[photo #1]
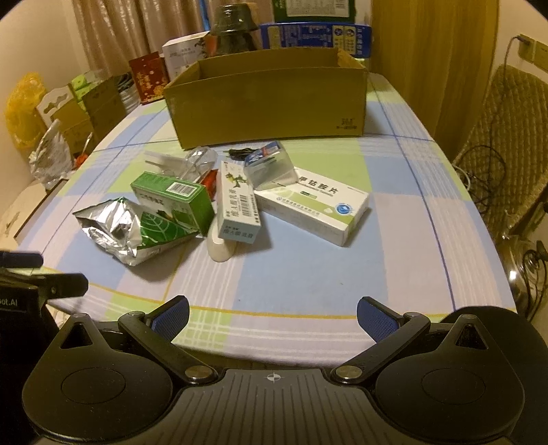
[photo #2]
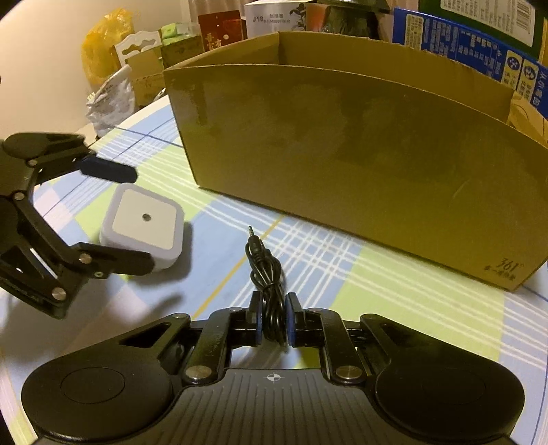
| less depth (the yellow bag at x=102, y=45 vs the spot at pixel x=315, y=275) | the spot at pixel x=315, y=275 |
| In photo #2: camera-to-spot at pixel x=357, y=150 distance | 14 cm |
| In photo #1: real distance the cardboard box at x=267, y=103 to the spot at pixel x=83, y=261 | 36 cm |
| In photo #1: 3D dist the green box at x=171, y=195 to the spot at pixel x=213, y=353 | 17 cm |
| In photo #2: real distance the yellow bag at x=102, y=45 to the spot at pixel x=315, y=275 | 151 cm |
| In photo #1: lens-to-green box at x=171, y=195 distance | 26 cm |
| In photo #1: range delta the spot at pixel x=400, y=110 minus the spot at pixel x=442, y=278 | 26 cm |
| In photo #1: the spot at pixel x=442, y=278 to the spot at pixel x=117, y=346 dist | 27 cm |
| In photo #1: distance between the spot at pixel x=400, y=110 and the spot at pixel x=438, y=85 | 42 cm |
